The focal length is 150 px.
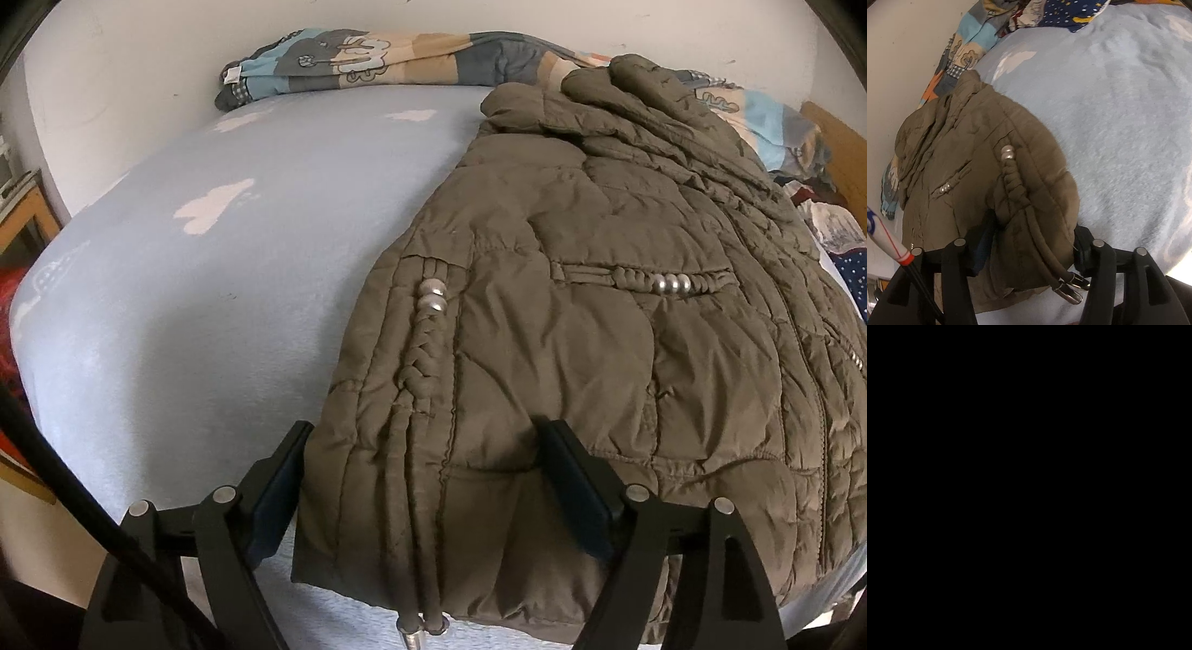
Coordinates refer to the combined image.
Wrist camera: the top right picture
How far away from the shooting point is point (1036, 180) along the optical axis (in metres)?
0.111

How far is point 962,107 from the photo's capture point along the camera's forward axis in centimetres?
30.9

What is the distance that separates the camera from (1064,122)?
152 millimetres

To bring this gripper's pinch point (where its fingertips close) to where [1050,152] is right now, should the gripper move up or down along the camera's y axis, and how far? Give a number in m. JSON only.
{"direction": "up", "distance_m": 0.053}

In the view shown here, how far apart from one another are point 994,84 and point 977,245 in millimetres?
338

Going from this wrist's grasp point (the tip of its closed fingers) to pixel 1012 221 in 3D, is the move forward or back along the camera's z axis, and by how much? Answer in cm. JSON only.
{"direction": "back", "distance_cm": 2.3}

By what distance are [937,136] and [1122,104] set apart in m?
0.391

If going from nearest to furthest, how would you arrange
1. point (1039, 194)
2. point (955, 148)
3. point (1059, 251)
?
1. point (1059, 251)
2. point (1039, 194)
3. point (955, 148)

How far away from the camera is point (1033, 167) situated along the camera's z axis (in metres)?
0.118

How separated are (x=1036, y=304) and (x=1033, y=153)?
145 millimetres

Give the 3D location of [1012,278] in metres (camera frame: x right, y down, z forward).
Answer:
(-0.012, 0.082, 0.086)

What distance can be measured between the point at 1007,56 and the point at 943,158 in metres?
0.338

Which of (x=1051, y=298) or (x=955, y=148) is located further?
(x=955, y=148)

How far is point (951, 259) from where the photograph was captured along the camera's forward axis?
0.057 meters

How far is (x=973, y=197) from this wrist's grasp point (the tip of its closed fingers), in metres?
0.064

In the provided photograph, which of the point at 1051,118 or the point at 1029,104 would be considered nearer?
the point at 1051,118

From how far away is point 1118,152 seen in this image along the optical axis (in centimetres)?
10.9

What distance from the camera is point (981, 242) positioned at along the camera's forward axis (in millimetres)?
77

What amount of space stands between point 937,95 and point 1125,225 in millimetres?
811

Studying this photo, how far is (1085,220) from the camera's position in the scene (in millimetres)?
107

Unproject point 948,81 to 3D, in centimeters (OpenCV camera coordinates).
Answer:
(-37.5, -38.4, 57.3)

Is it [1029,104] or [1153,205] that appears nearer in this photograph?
[1153,205]

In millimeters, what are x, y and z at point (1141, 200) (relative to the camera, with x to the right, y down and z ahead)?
(83, 27, 90)

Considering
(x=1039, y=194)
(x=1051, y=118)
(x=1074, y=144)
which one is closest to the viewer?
(x=1039, y=194)

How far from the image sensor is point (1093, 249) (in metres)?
0.067

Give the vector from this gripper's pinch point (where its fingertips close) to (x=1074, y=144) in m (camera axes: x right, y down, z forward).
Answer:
(0.041, -0.062, 0.009)

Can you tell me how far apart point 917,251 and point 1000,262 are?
2.49 inches
